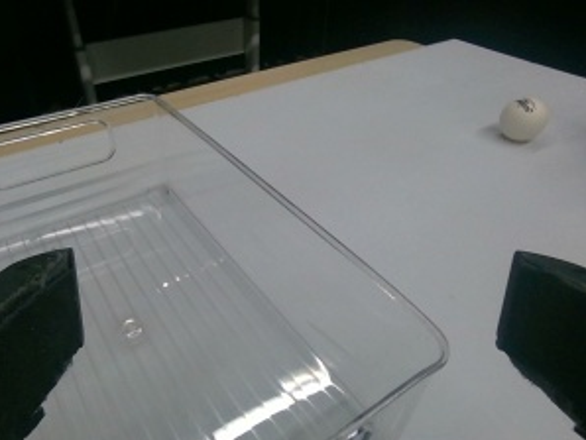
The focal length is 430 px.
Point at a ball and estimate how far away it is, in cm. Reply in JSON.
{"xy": [522, 118], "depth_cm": 39.0}
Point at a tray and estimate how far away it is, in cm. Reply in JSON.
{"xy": [248, 181], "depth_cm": 22.6}
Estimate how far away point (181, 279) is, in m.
0.27
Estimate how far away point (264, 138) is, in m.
0.42
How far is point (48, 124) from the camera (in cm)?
28.1
